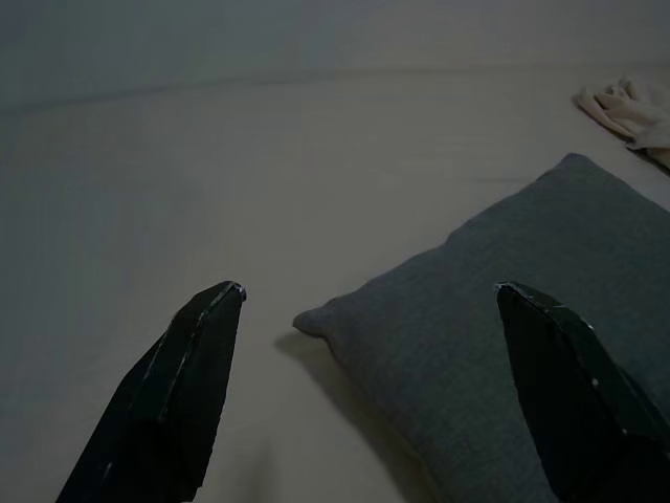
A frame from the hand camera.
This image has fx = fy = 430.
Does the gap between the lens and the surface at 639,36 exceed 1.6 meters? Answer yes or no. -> no
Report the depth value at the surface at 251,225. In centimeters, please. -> about 49.2 centimeters
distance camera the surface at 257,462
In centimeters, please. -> about 31.7 centimeters
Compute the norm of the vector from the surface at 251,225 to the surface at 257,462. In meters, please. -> about 0.258 meters
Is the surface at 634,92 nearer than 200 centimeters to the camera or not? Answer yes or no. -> yes
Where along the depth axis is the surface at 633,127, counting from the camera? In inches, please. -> about 29.8 inches
